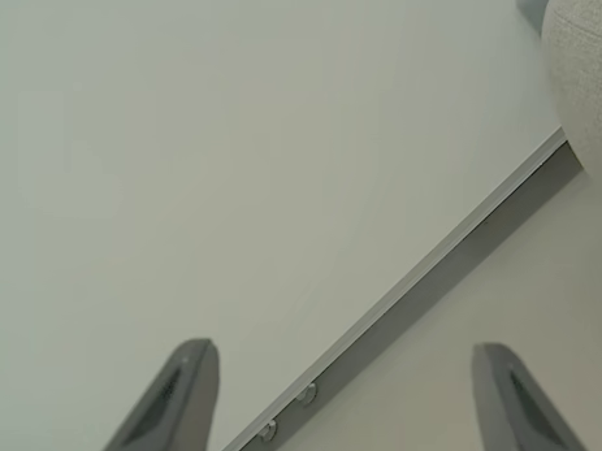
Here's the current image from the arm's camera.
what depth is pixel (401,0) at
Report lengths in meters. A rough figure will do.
That's 0.67 m.
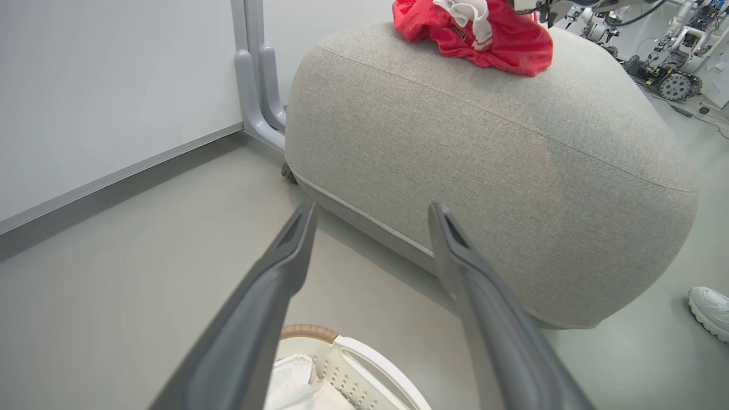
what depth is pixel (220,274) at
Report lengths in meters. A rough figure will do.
That's 0.45 m.
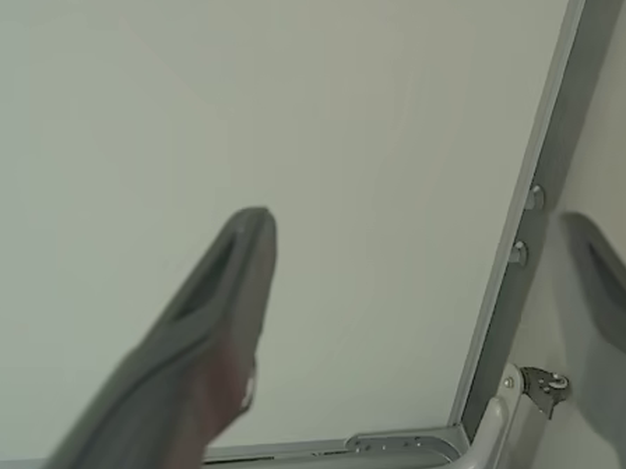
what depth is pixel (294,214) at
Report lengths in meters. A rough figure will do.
That's 0.81 m.
